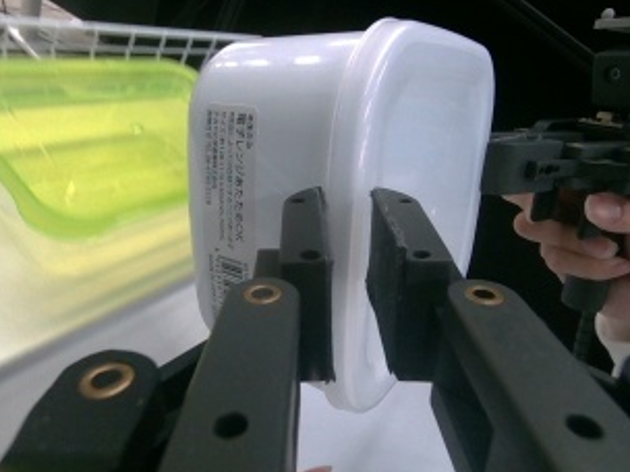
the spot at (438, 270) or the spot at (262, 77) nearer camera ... the spot at (438, 270)
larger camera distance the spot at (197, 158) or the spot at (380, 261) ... the spot at (197, 158)
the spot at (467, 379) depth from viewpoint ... 7.1 cm
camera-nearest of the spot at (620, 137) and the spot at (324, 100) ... the spot at (324, 100)
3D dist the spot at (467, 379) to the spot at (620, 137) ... 22.4 cm
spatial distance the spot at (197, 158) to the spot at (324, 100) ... 6.2 cm
